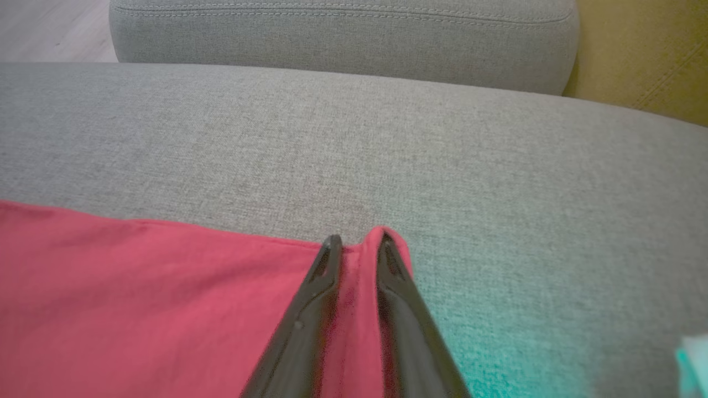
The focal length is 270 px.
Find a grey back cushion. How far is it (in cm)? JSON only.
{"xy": [343, 38], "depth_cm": 27.1}
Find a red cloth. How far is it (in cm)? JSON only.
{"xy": [138, 298], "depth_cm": 9.0}
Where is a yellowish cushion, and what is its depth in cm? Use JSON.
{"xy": [647, 50], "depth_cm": 23.5}
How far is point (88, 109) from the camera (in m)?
0.149
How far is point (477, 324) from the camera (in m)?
0.092
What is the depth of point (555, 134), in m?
0.147
